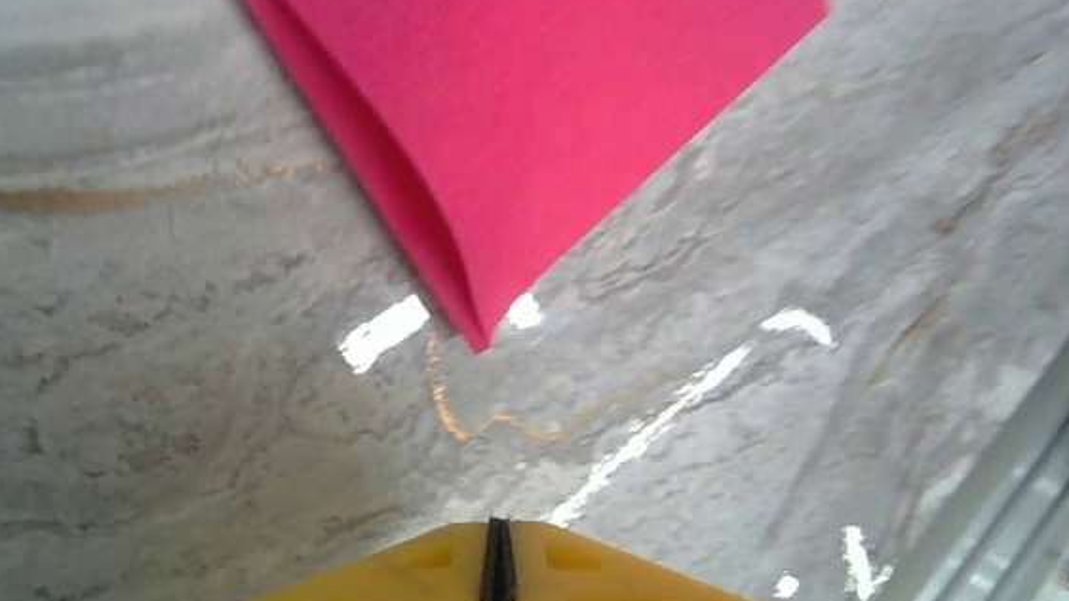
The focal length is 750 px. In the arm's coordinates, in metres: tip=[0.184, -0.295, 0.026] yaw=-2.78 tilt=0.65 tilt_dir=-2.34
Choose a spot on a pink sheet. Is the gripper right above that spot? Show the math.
Pink sheet: at (510, 12)
Going straight down, the gripper lands at: (433, 509)
Error right in the image ≈ 0.011 m
Error up in the image ≈ 0.069 m
Image right, in the arm's axes = (cos(yaw), sin(yaw)) = (cos(-2.78), sin(-2.78)) = (-0.935, -0.354)
Image up, in the arm's axes = (-sin(yaw), cos(yaw)) = (0.354, -0.935)
Move = error right × image right + error up × image up = 0.011 × (-0.935, -0.354) + 0.069 × (0.354, -0.935) = (0.014, -0.068) m
Goal = tip + move = (0.184, -0.295) + (0.014, -0.068) = (0.198, -0.363) m
Distance to move = √(0.014² + (-0.068)²) = 0.069 m
Lined up (within 0.02 m)? 0.069 ≥ 0.02, so no
